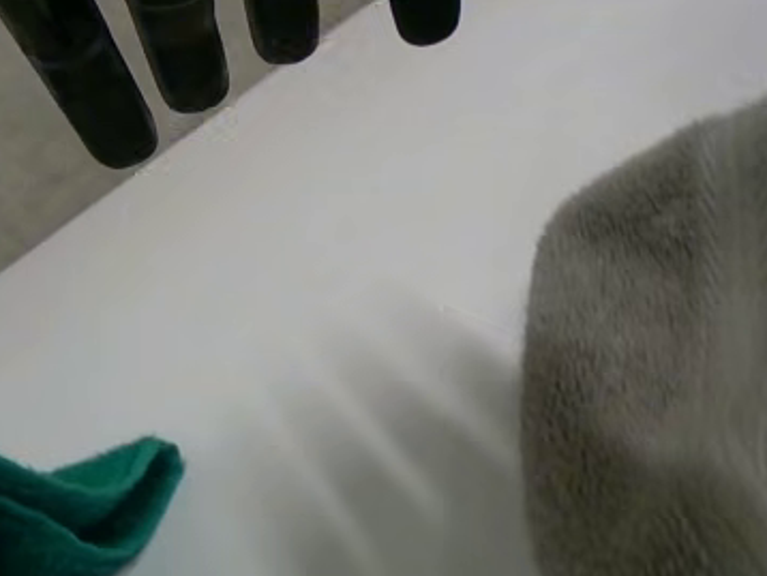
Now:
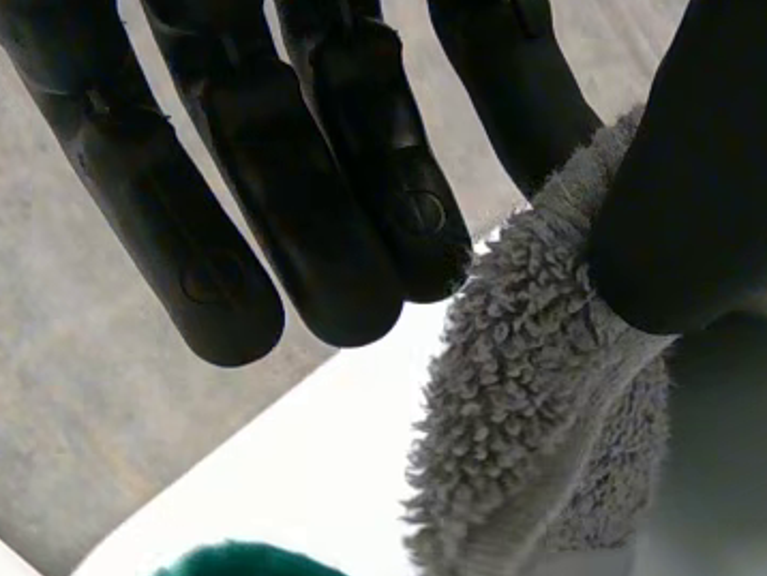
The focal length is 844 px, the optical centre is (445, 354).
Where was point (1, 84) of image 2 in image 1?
out of view
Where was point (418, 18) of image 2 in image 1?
out of view
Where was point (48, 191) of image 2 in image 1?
out of view
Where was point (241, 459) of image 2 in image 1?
out of view
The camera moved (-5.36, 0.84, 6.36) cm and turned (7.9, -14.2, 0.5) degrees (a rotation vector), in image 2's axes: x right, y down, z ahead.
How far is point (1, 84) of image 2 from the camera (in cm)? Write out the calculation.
Same point in image 1: out of view, so can't triangulate
Depth ≈ 50.3 cm
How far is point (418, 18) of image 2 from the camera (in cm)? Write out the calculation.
Same point in image 1: out of view, so can't triangulate
Depth ≈ 55.0 cm
